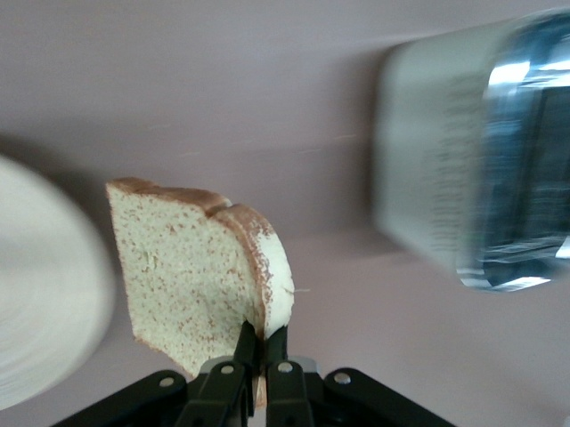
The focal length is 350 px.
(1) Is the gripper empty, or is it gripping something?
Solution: The gripper is gripping a slice of bread.
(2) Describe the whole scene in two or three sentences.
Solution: A black gripper holds a slice of bread above a pale, plain surface. A blurry white plate is partly visible on the left, and a cream toaster with a shiny metallic end is on the right.
(3) Along the viewing direction, how far away is the cream toaster at (472, 160) (cm)?
Solution: 28.2 cm
(4) what depth is the bread at (188, 268) at
Report lengths in cm.
Solution: 17.0 cm
(5) Could you work out the distance between the cream toaster at (472, 160) and the bread at (188, 268) (cm)?
Solution: 24.1 cm
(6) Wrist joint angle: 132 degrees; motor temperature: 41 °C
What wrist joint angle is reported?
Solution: 132 degrees
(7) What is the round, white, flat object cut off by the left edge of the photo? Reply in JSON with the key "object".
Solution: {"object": "plate"}
